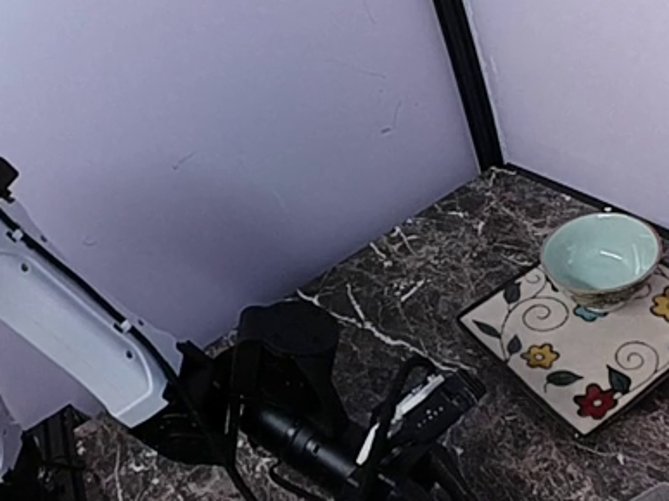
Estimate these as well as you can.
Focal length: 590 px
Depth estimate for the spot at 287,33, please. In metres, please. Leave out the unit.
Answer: 0.706
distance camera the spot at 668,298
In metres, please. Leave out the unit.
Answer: 0.520
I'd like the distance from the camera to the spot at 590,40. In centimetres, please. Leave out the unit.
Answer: 59.9
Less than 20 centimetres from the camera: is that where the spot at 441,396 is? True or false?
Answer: false
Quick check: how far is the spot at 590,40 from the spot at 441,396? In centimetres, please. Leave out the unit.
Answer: 46.4
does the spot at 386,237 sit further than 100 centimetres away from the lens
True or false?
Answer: false
